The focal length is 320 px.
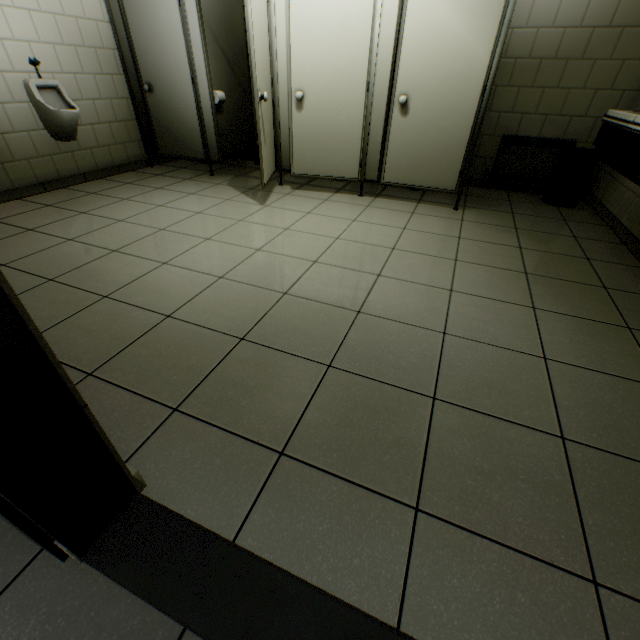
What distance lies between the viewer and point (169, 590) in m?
0.85

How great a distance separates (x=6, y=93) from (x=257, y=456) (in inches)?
176

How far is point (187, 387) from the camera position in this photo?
4.73 ft

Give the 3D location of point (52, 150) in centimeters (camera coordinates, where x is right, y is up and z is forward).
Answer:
(-306, 194, 366)

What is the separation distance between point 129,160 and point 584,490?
226 inches

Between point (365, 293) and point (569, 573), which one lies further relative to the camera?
point (365, 293)

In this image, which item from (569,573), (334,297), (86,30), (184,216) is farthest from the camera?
(86,30)

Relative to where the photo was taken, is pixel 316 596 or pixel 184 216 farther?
pixel 184 216

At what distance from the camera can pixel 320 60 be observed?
3182mm

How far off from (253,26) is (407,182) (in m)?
2.00

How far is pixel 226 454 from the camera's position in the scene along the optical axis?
3.91 ft

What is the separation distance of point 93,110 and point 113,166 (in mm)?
639

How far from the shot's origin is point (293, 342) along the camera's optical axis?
1705mm

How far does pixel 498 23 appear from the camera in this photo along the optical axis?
2.65m

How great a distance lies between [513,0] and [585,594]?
3.77 m

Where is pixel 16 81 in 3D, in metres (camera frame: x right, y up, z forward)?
(-3.06, 2.41, 3.23)

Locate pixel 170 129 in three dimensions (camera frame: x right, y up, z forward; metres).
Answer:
(-2.02, 2.58, 4.33)

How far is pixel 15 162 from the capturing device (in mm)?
3381

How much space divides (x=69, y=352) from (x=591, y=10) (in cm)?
534

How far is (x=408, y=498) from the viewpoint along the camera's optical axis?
108cm

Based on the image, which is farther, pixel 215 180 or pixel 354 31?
pixel 215 180

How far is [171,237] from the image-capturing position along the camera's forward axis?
9.05ft

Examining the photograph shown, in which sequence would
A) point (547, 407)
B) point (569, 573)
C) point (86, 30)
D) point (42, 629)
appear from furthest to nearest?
point (86, 30) → point (547, 407) → point (569, 573) → point (42, 629)
